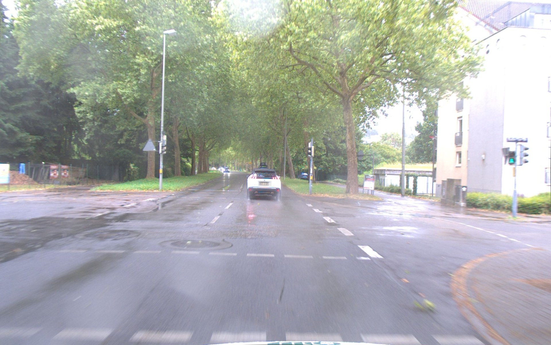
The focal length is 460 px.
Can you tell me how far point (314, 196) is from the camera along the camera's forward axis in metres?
28.1

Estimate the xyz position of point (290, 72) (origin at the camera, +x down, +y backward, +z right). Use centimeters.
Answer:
(-666, -3332, 77)

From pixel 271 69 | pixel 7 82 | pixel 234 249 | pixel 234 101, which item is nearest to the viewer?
pixel 234 249

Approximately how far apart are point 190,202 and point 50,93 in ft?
86.9

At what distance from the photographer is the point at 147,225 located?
1225 cm

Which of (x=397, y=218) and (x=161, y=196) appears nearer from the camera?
(x=397, y=218)

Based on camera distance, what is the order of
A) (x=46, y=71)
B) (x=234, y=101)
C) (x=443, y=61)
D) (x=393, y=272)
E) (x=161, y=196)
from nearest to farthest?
(x=393, y=272), (x=443, y=61), (x=161, y=196), (x=46, y=71), (x=234, y=101)

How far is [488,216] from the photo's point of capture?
2006cm

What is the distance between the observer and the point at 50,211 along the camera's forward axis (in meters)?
15.2

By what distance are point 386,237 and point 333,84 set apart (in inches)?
848

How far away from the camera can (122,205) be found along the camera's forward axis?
18.4 m

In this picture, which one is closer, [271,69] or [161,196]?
[161,196]

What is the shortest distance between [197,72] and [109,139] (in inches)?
766

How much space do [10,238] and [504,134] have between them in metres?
28.0

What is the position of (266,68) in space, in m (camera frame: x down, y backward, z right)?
(-5.35, -25.71, -0.77)

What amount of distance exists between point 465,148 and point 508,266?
30.7 metres

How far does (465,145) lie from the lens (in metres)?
37.1

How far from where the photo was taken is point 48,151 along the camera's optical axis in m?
39.7

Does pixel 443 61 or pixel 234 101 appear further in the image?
pixel 234 101

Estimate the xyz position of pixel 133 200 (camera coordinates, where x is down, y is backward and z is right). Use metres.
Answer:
(1.32, -20.66, -6.53)

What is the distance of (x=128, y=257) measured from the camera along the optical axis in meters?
7.94

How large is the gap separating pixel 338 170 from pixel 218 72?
120 feet

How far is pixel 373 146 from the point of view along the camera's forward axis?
2927 inches
